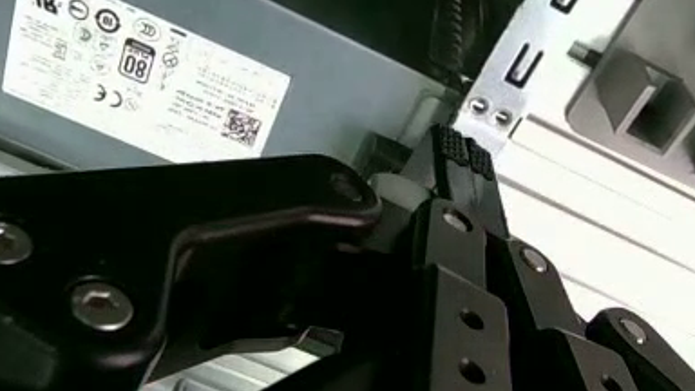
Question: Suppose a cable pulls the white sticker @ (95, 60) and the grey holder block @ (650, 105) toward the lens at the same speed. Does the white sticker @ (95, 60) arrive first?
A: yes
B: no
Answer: A

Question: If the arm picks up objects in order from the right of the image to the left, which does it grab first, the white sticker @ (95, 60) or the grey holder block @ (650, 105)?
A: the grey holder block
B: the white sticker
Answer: A

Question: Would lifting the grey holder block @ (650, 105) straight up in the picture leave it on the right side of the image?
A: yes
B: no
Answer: A

